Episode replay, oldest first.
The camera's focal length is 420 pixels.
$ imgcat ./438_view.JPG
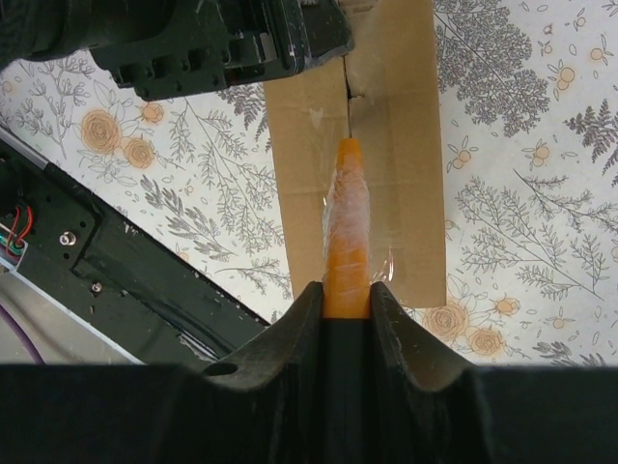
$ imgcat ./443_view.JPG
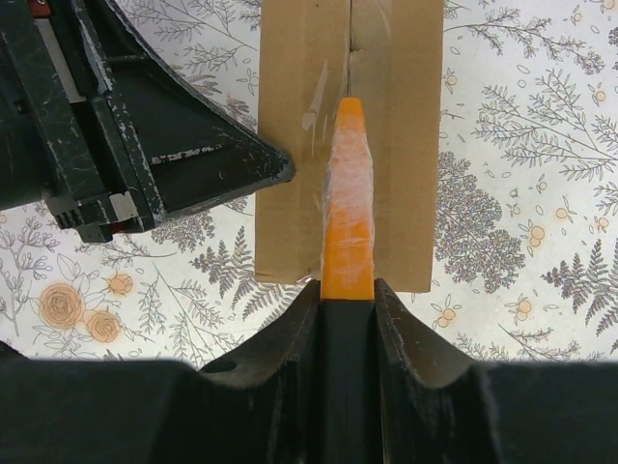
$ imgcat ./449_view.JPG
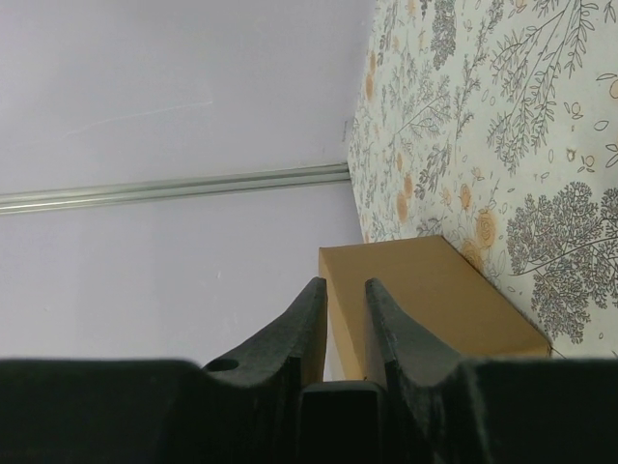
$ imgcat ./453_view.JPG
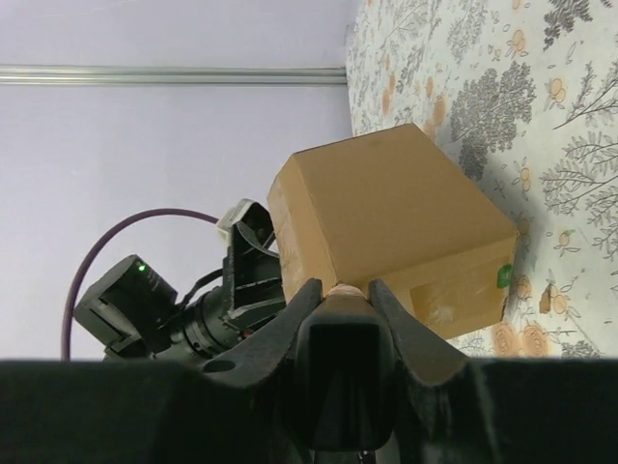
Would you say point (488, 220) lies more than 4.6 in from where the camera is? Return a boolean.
true
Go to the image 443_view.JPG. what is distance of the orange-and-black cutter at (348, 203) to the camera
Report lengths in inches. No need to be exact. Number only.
5
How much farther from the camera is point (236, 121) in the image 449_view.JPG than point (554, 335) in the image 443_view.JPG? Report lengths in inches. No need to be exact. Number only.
17
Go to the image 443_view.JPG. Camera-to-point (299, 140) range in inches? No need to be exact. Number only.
9
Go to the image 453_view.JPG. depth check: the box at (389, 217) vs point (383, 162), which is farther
point (383, 162)
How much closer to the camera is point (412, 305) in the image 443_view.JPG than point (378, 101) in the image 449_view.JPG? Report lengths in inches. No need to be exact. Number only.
9
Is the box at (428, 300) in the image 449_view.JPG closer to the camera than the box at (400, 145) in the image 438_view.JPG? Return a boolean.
false
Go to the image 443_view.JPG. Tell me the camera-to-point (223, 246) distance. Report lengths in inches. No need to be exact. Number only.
14
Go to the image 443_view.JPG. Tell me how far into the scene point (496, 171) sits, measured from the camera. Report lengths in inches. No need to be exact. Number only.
13
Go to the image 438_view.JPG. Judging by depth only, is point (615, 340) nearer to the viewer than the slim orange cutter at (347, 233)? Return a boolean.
false
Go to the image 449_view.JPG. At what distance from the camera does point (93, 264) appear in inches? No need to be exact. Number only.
33
